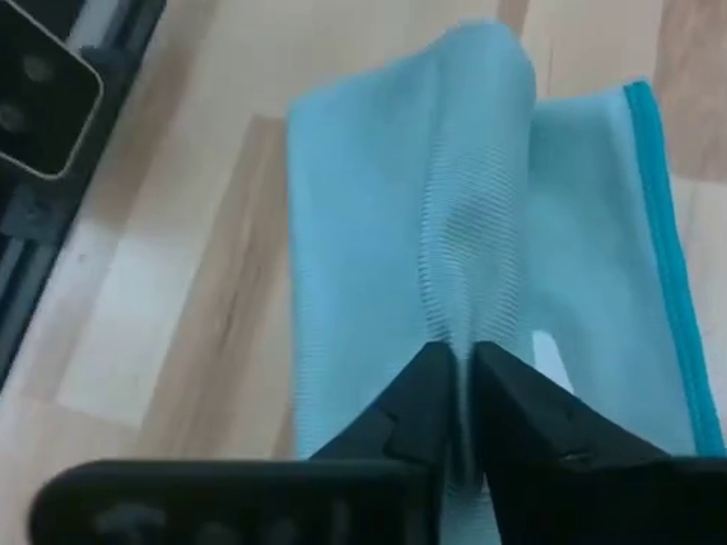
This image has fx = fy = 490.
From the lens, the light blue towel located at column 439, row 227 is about 112 millimetres away.
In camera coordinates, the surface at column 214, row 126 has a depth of 181 millimetres.
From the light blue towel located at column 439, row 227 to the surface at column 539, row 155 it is 48 millimetres.
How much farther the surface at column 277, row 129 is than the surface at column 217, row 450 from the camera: 26 millimetres.
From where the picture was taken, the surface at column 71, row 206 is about 185 millimetres away.
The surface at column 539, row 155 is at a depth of 137 millimetres.
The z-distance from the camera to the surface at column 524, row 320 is 117 millimetres.
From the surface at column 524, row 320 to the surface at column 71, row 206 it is 162 millimetres.
